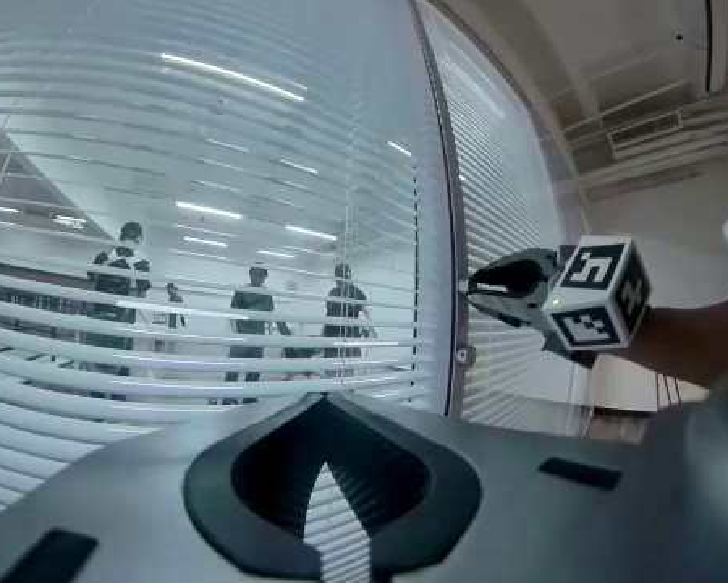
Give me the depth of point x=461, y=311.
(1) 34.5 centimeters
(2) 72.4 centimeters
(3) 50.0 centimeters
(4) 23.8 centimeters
(1) 34.5 centimeters
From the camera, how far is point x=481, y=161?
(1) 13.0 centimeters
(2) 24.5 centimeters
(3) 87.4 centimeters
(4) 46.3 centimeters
(4) 46.3 centimeters
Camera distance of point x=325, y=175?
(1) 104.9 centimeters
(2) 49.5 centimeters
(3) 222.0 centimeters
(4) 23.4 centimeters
(4) 23.4 centimeters
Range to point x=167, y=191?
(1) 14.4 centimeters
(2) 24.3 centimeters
(1) 14.4 centimeters
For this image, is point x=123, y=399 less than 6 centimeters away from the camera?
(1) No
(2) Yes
(1) No
